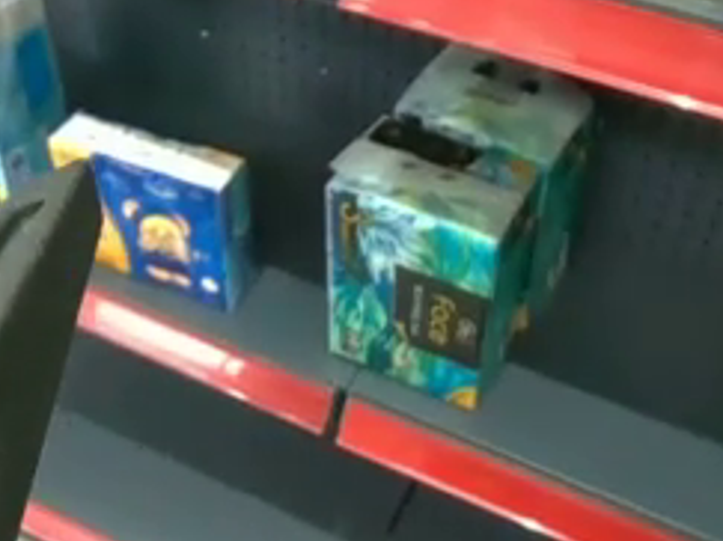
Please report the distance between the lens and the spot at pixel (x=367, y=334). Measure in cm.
76.7
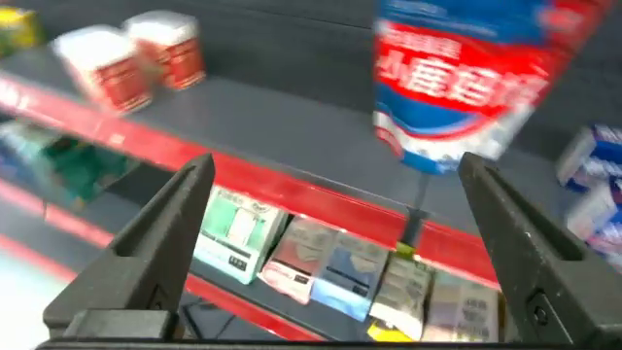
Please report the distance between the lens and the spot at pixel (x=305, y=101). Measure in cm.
43.6
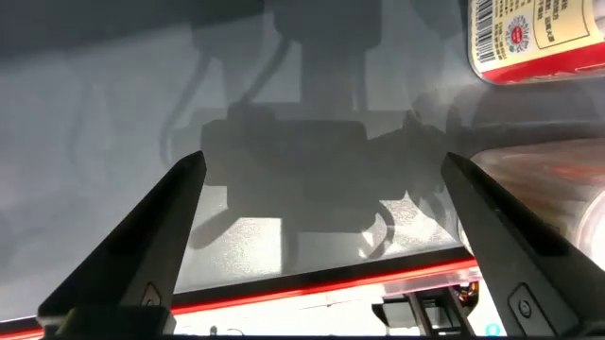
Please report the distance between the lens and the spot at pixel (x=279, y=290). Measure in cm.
16.3
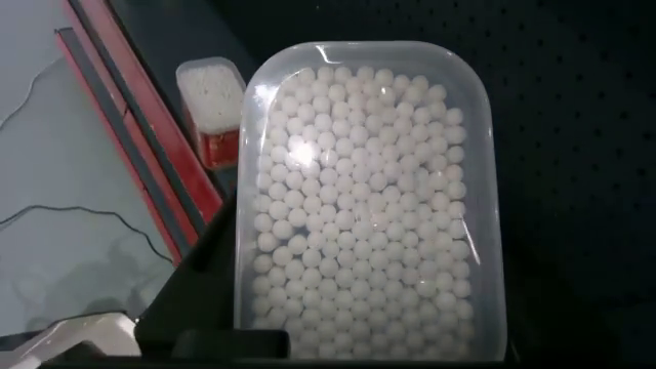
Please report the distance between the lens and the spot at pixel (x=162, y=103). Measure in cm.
41.4
